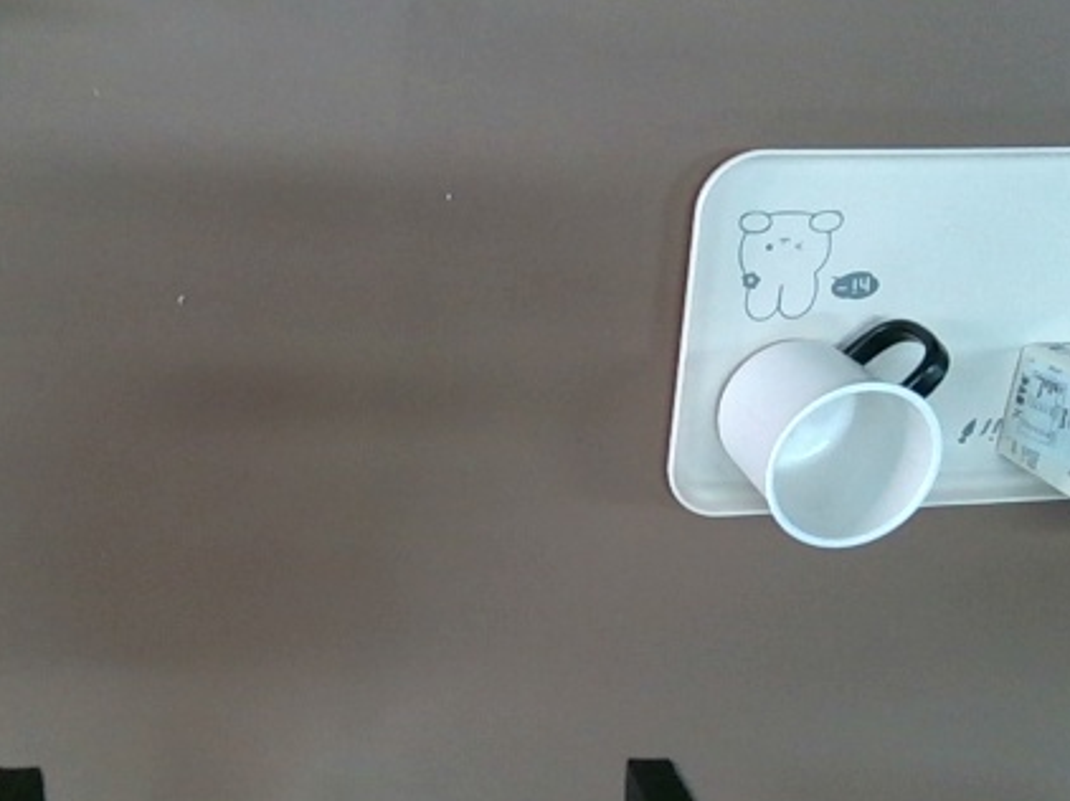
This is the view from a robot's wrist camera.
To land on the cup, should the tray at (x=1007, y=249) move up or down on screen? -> down
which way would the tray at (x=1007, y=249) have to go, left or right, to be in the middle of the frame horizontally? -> left
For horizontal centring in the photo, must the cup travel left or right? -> left
